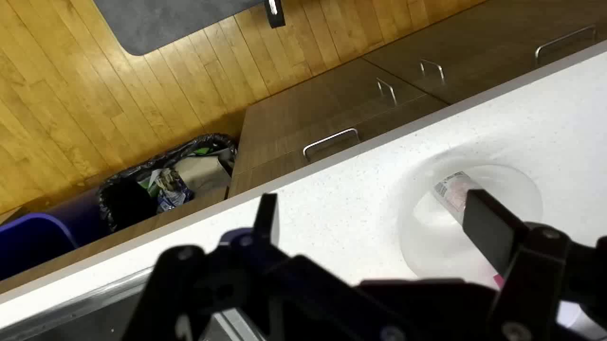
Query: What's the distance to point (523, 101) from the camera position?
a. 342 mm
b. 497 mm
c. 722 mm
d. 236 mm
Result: b
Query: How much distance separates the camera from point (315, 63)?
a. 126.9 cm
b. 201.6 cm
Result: a
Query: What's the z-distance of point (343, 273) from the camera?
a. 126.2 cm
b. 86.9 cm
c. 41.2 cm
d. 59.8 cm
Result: d
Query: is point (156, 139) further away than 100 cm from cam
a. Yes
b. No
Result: a
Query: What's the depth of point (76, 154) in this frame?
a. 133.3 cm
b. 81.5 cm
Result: a
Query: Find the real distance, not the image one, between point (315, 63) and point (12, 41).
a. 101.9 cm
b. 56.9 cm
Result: a
